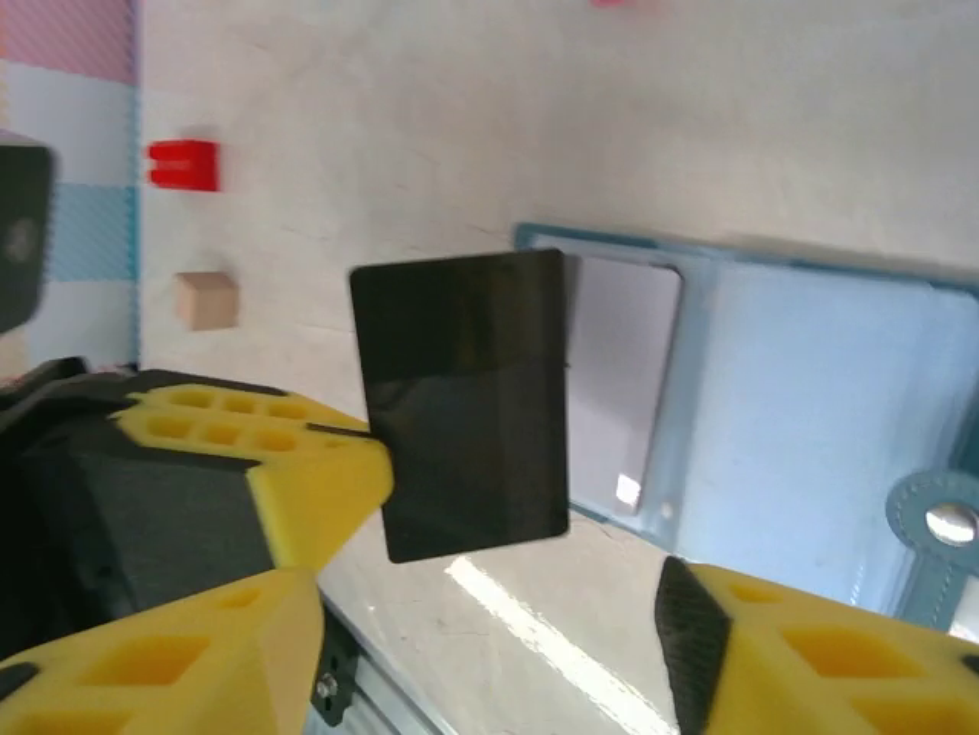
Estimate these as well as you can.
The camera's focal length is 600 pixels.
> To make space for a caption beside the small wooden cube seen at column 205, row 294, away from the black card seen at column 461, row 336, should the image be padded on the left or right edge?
left
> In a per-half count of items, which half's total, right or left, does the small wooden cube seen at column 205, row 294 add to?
left
